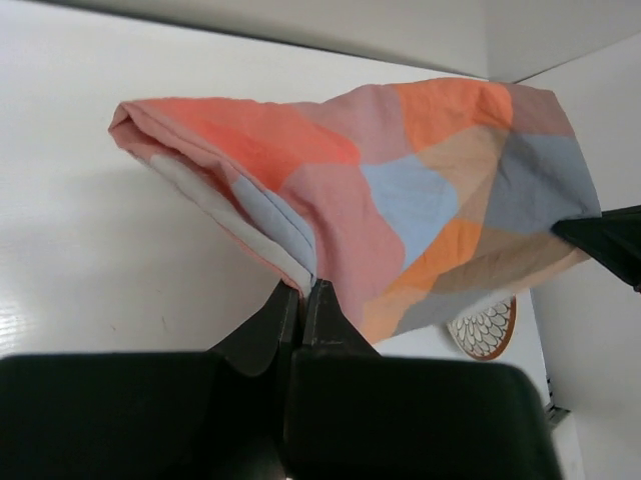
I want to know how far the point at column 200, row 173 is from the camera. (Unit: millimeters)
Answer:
136 millimeters
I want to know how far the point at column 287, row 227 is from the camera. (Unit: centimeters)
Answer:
14.0 centimeters
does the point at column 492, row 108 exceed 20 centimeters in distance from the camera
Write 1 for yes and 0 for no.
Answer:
1
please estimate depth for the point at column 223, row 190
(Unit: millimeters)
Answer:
136 millimeters
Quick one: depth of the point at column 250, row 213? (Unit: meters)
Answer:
0.137 meters
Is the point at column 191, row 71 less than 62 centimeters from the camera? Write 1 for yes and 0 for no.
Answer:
1
